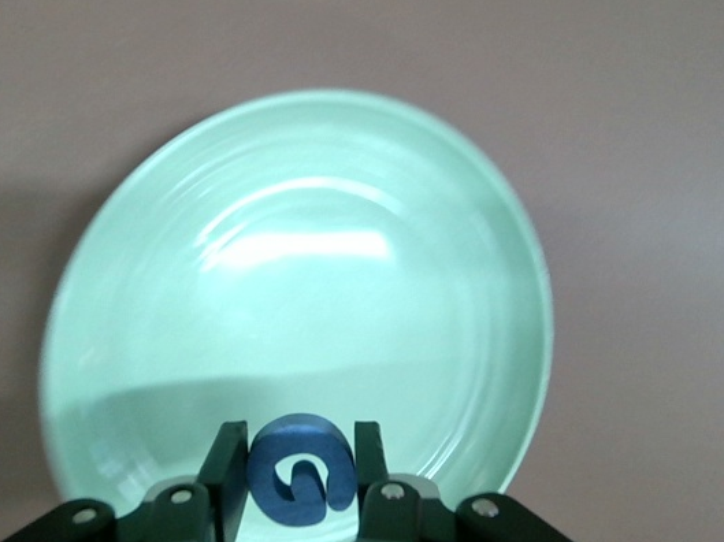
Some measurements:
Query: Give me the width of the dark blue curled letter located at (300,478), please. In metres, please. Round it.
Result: 0.03 metres
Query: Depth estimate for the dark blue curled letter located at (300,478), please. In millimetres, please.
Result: 139 millimetres
